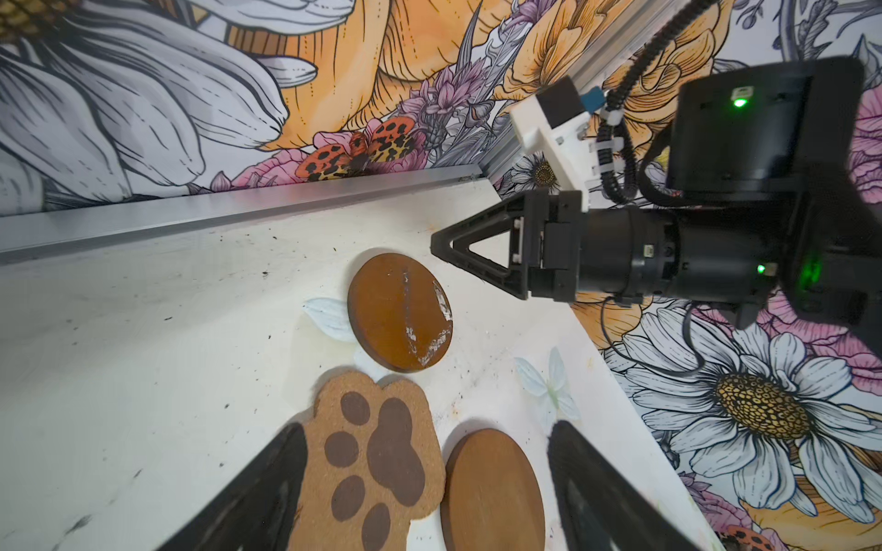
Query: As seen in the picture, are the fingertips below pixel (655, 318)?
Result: Yes.
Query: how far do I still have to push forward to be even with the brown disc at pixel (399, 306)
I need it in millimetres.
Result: About 183 millimetres along the axis.
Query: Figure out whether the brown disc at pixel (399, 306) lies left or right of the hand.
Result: Left, I think.
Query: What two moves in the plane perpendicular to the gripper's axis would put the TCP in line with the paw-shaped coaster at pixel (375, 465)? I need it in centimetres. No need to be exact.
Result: Move 4 centimetres left and 13 centimetres down.
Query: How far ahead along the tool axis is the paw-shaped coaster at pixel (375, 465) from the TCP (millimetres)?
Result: 76 millimetres or so.
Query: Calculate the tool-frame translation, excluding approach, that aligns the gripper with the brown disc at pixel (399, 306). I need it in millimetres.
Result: It's 25 millimetres left and 75 millimetres down.
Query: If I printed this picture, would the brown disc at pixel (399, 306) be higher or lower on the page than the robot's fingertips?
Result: In the picture, the brown disc at pixel (399, 306) appears higher than the robot's fingertips.
